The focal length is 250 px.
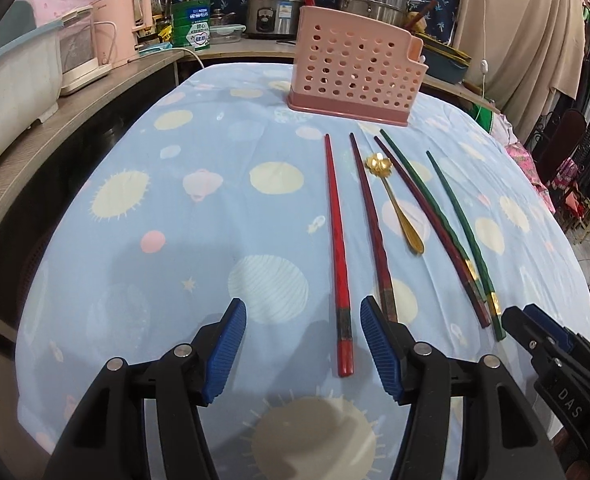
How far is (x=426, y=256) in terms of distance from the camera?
0.562 ft

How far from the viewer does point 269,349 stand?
123 millimetres

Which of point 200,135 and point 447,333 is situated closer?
point 447,333

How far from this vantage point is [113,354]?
0.10m

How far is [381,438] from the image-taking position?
9.4 centimetres

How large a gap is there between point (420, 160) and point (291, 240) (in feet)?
0.65

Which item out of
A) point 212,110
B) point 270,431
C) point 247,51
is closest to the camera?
point 270,431

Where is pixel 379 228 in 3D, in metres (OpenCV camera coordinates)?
(0.064, -0.008, 0.182)

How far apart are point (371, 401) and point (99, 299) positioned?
17.7 centimetres

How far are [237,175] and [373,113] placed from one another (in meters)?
0.22

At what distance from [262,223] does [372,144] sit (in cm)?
17.3

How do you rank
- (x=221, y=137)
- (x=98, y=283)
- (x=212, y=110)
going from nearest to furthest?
(x=98, y=283), (x=221, y=137), (x=212, y=110)

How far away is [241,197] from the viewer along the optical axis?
0.620ft

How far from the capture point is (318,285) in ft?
0.49

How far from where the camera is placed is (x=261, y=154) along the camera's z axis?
0.742 feet

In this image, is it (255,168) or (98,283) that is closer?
(98,283)

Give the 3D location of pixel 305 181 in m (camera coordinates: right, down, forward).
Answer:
(0.009, -0.050, 0.208)

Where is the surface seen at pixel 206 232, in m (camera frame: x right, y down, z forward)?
(-0.062, -0.005, 0.165)

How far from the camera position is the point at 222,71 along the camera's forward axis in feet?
1.34

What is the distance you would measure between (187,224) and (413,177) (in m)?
0.22

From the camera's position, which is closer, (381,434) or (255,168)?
(381,434)

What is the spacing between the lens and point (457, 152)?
0.953 feet

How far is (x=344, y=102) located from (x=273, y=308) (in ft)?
0.92
